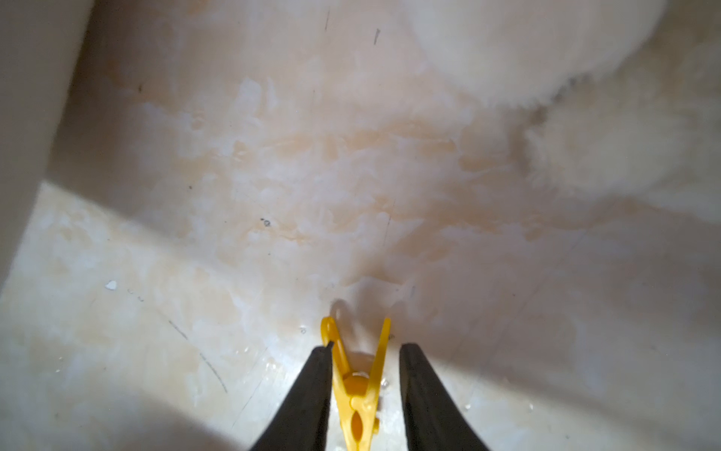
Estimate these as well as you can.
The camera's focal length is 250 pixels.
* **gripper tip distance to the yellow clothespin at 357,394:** 1.7 cm
